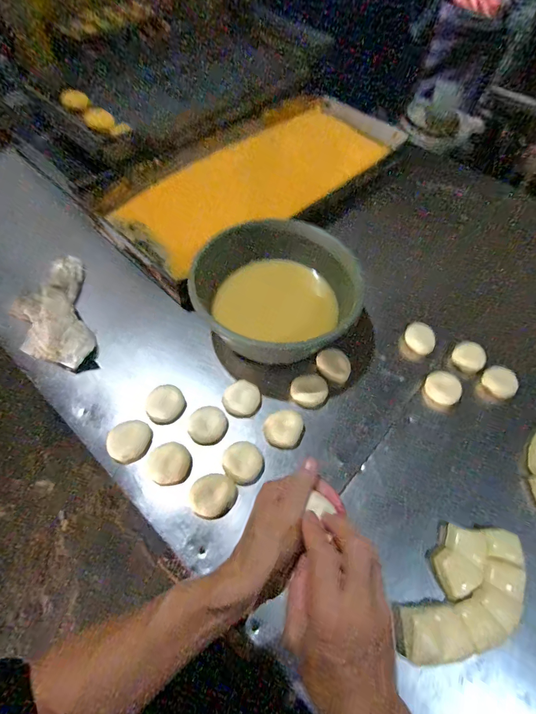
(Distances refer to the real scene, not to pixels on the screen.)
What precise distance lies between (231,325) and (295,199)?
61.5 centimetres

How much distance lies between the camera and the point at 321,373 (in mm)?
635

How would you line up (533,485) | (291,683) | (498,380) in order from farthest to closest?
(498,380)
(533,485)
(291,683)

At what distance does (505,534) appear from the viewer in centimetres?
50.8

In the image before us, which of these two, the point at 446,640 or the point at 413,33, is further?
the point at 413,33

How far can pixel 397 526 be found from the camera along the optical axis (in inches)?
20.70

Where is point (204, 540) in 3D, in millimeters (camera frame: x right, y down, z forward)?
(-90, 260, 497)

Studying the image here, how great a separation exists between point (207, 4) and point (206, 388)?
2.844ft

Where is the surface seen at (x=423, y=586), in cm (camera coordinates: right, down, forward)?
(21.2, 31.2, 47.9)

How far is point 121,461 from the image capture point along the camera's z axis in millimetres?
535

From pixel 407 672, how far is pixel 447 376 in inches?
17.53

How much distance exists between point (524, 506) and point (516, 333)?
31.4cm

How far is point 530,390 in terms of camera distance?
0.632 m

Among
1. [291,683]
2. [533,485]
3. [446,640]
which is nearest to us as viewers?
[291,683]

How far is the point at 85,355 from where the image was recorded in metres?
0.639

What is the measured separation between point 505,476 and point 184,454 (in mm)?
522

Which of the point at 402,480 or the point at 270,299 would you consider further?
the point at 270,299

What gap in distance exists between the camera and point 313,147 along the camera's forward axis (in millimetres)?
1042

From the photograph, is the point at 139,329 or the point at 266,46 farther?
the point at 266,46

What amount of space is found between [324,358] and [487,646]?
449 millimetres

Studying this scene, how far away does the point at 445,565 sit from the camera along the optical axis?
0.482 m

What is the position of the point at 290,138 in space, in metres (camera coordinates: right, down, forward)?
(0.066, -0.638, 1.026)

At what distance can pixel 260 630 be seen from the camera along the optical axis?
332 millimetres
